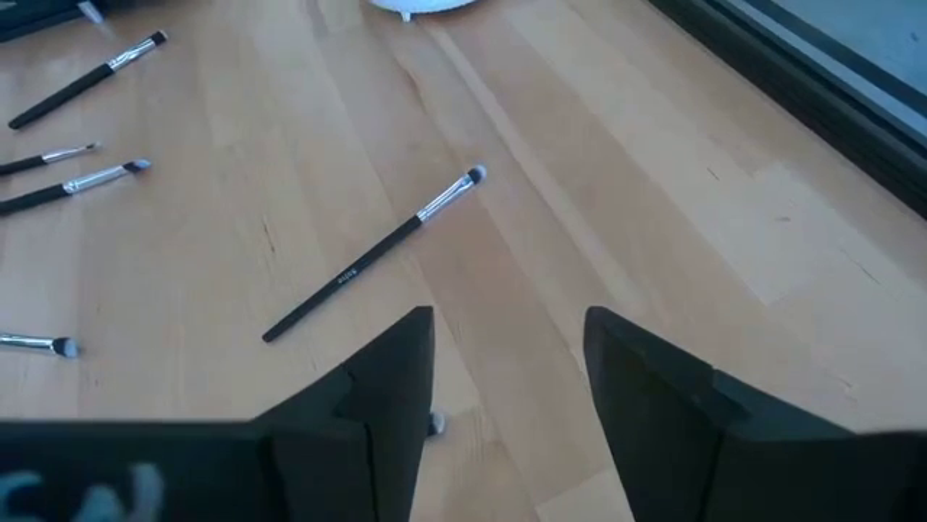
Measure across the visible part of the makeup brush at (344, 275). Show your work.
True size ≈ 15.6 cm
Edges: (263, 339), (485, 168)
Apparent size = √((485 - 263)² + (339 - 168)²) = 280 px
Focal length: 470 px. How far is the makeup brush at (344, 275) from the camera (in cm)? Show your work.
Distance = focal length × true size / apparent size = 470 × 15.6 / 280 = 26.2 cm
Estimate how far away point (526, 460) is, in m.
0.202
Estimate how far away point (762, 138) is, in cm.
27.6
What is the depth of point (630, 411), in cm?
8.3
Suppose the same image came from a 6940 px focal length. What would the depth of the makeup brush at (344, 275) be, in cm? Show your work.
Distance = focal length × true size / apparent size = 6940 × 15.6 / 280 = 386.7 cm
